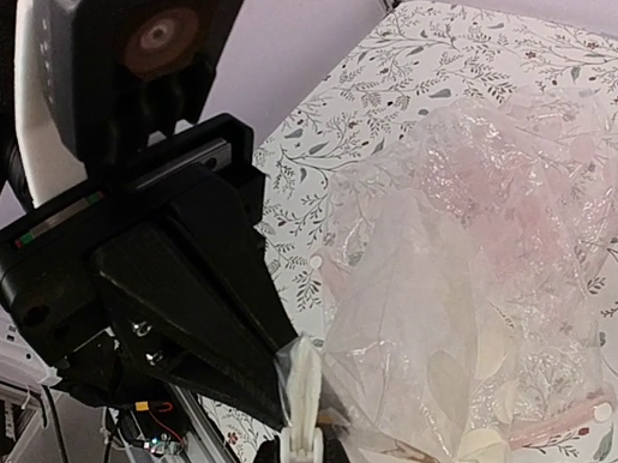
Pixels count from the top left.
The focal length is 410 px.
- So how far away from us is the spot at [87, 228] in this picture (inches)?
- Roughly 3.9 in.
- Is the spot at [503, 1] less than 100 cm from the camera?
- Yes.
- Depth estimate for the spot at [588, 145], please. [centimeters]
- Roughly 36.8 cm.
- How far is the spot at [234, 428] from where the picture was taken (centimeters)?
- Roughly 40.7 cm.
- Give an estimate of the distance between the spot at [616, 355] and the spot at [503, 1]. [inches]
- Roughly 21.5 in.
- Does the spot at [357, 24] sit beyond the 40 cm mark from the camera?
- Yes.
